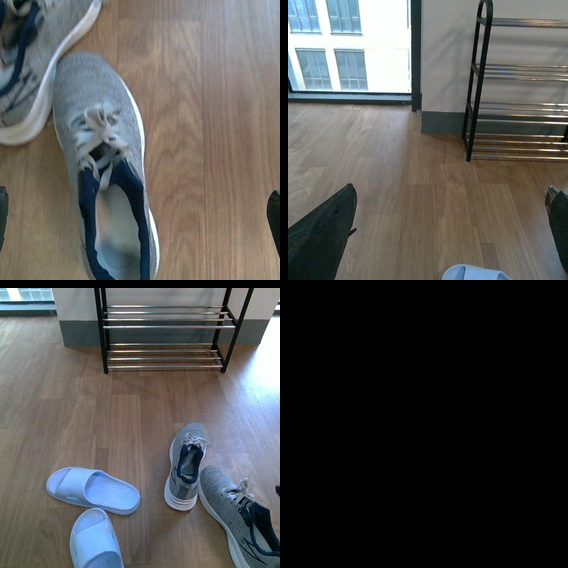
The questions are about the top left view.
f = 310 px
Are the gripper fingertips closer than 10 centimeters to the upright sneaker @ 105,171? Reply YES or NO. NO.
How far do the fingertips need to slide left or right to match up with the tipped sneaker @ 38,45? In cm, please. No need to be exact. Left: 9 centimeters.
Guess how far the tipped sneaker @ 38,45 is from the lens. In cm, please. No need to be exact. 34 centimeters.
